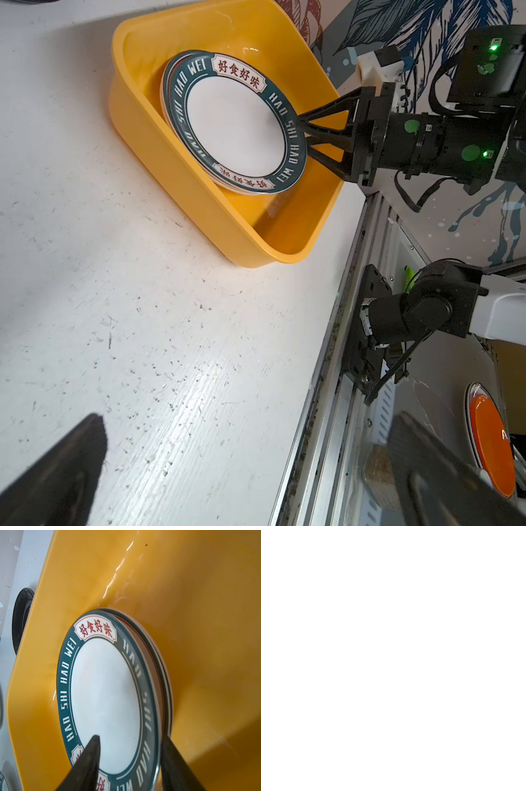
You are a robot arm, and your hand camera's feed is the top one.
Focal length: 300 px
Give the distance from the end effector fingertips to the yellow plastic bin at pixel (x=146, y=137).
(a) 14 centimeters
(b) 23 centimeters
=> (b)
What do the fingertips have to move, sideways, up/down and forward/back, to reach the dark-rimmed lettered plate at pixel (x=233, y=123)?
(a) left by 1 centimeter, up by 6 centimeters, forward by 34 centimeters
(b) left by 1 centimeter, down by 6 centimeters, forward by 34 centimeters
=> (a)
